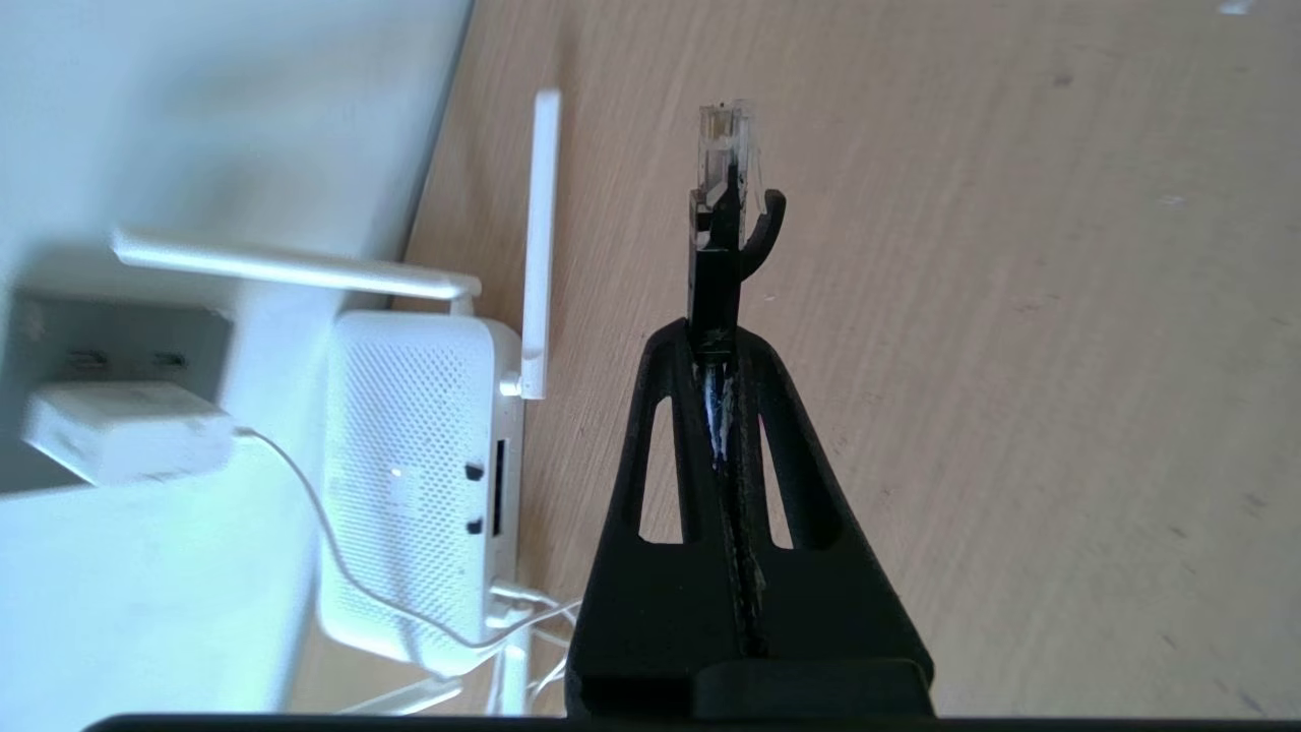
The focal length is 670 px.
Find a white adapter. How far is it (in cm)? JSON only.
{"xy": [122, 441], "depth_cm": 28.2}
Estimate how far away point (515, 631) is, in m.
0.377
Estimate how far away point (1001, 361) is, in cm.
29.5
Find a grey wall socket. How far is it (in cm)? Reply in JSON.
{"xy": [112, 330], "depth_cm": 29.0}
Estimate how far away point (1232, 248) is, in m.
0.263
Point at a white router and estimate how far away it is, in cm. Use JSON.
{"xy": [422, 479], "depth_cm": 37.5}
